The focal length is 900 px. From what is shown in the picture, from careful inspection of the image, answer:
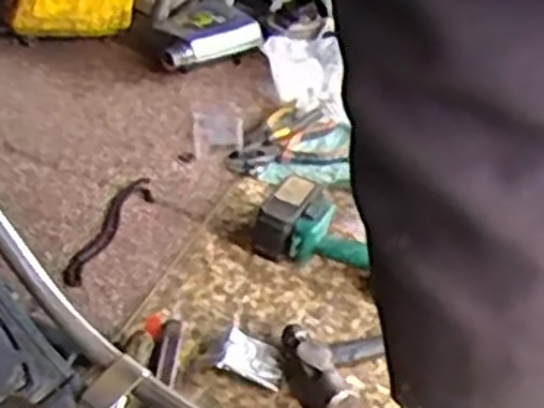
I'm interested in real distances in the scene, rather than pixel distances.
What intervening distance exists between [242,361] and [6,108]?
28.81 inches

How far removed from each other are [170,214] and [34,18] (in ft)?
1.94

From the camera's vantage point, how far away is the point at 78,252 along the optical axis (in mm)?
1207

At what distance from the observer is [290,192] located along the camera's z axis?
1.25m

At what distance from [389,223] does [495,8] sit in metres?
0.08

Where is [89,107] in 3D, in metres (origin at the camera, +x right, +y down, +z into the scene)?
(-0.311, -0.164, 1.527)

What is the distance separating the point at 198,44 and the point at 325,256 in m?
0.60

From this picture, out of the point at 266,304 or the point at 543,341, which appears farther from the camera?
the point at 266,304

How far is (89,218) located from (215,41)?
55.3 cm

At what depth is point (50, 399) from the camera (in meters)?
0.60

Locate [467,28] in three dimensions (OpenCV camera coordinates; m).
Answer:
(0.060, -0.054, 0.289)

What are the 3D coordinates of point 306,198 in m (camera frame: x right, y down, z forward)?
(0.047, -0.007, 1.253)

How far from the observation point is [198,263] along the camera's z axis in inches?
47.89

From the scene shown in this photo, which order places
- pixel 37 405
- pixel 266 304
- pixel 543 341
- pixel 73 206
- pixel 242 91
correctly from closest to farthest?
pixel 543 341 → pixel 37 405 → pixel 266 304 → pixel 73 206 → pixel 242 91

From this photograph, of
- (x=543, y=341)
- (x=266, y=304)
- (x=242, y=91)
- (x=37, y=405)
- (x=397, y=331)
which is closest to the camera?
(x=543, y=341)

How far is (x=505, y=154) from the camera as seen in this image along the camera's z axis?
299 millimetres

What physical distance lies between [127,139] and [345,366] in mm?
594

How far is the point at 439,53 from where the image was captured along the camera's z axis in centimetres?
29.1

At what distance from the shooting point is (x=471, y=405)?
289 mm

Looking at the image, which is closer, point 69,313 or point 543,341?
point 543,341

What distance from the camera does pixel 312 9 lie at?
69.31 inches

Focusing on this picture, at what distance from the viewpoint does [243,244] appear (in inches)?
49.98
